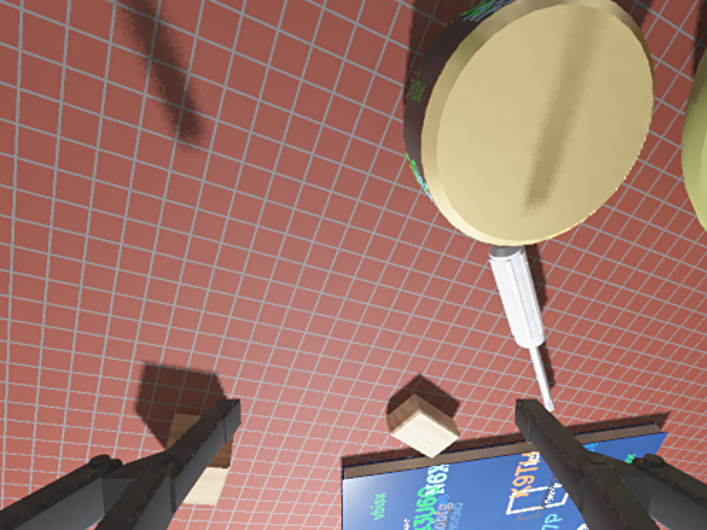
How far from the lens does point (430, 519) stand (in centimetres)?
29.5

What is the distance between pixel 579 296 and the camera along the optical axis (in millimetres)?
229

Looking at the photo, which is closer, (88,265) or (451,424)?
(88,265)

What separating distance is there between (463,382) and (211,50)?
20.2 cm

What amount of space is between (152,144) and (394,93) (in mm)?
90

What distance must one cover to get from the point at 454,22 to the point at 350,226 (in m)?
0.085

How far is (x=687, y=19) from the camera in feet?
0.551

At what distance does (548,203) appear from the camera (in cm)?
15.9

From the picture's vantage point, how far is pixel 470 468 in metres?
0.274

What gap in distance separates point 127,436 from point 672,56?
30.6cm

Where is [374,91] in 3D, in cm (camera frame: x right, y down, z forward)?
(0.8, -6.4, 16.7)

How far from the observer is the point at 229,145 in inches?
6.68

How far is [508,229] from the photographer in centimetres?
16.2

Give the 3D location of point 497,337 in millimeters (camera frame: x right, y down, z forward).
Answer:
(79, 40, 235)

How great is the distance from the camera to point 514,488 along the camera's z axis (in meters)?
0.292
